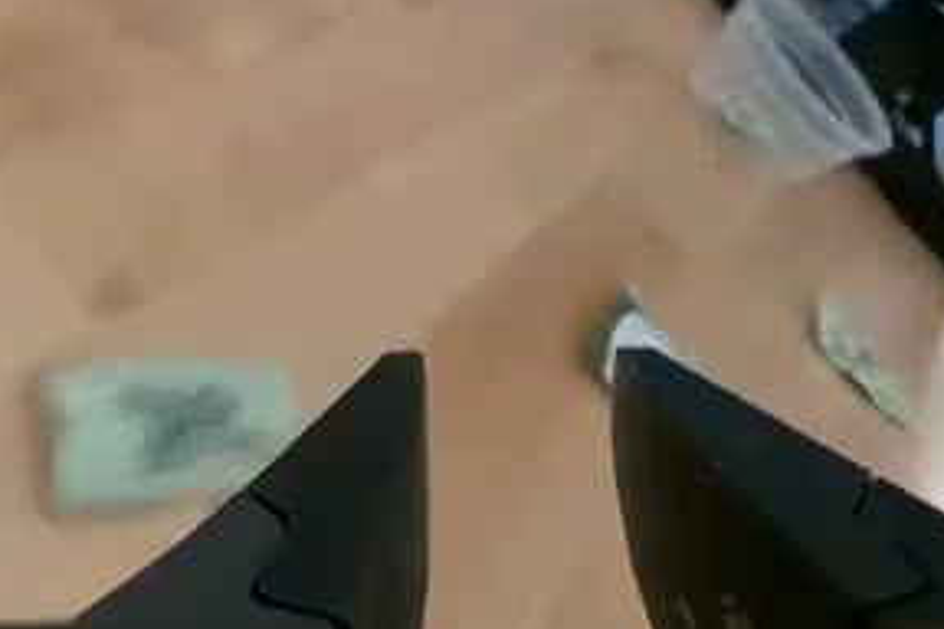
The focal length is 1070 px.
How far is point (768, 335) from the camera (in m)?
0.442
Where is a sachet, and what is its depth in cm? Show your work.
Position in the image: (162, 427)
Opposite edges: (162, 360), (178, 503)
Apparent size = sqrt((178 - 162)^2 + (503 - 360)^2) = 144 px
Real size: about 3.2 cm
Depth = focal length * real size / apparent size = 1070 * 3.2 / 144 = 23.8 cm
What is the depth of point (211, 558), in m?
0.065
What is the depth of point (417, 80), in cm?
38.5
